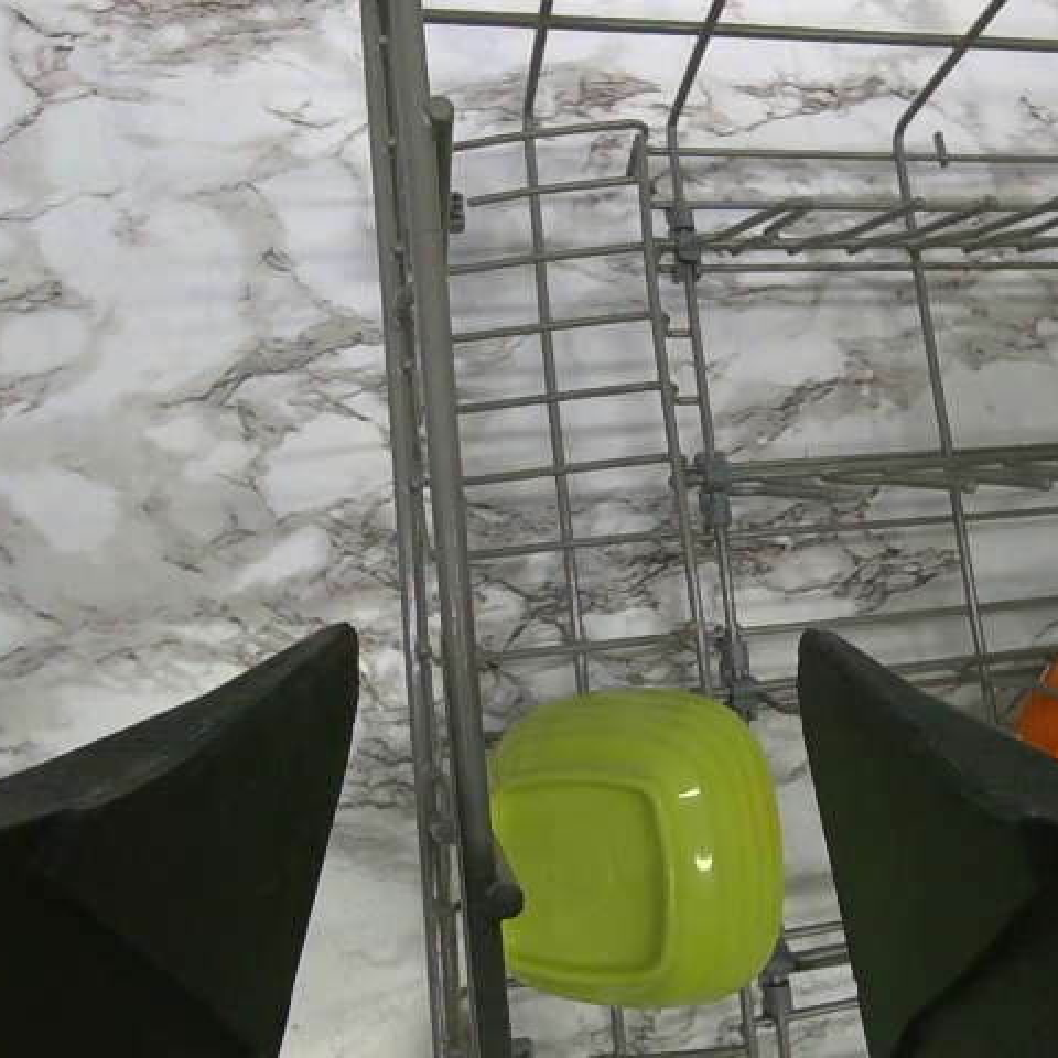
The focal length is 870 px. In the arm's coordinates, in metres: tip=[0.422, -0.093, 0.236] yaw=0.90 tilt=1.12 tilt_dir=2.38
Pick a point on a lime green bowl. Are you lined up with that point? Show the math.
Lime green bowl: at (635, 814)
Going straight down, the gripper lands at: (498, 708)
Gap right in the image ≈ 0.034 m
Gap up in the image ≈ -0.034 m
Image right, in the arm's axes = (cos(yaw), sin(yaw)) = (cos(0.90), sin(0.90)) = (0.622, 0.783)
Image up, in the arm's axes = (-sin(yaw), cos(yaw)) = (-0.783, 0.622)
Move = gap right × image right + gap up × image up = 0.034 × (0.622, 0.783) + (-0.034) × (-0.783, 0.622) = (0.048, 0.005) m
Goal = tip + move = (0.422, -0.093) + (0.048, 0.005) = (0.470, -0.088) m
Length of the move = √(0.048² + 0.005²) = 0.048 m
Lined up (within 0.02 m)? 0.048 ≥ 0.02, so no
